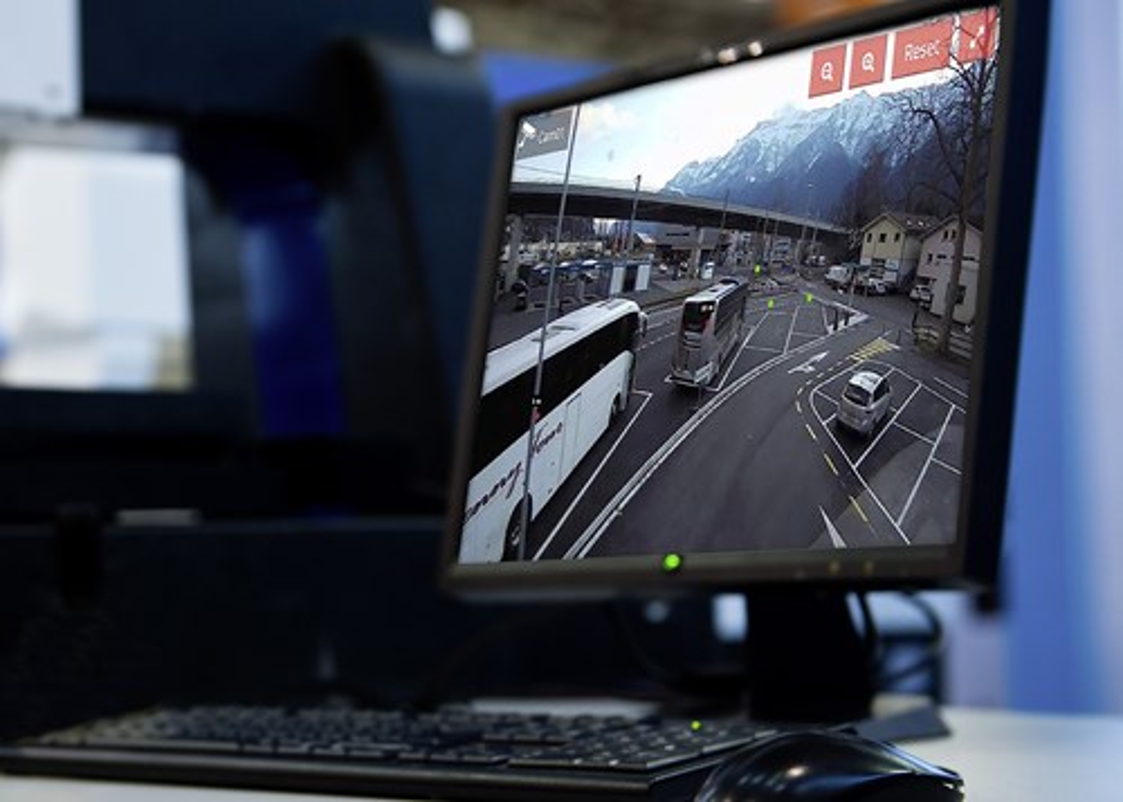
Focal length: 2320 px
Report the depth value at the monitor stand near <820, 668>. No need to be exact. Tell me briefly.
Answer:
Close to 1.4 m.
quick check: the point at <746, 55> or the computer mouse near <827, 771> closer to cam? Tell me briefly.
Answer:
the computer mouse near <827, 771>
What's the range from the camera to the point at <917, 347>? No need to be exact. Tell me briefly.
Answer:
It's roughly 1.2 m from the lens.
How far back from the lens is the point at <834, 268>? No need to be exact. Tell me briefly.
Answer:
About 1.2 m from the camera.
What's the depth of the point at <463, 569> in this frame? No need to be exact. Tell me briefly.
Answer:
Estimated at 1.4 m.
